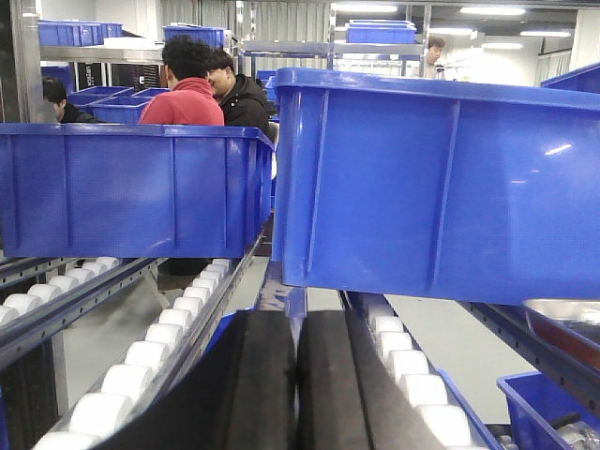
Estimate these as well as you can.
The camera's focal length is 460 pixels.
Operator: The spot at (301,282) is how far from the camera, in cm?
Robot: 38.1 centimeters.
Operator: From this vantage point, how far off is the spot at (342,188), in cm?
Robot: 36.7 centimeters.
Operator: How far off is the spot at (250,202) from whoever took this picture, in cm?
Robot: 65.4 centimeters.
